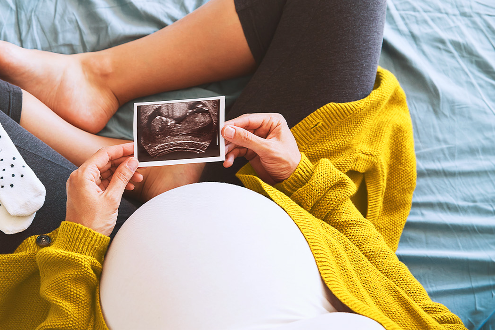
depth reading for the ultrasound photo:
52.5 centimeters
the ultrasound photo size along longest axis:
10.4 centimeters
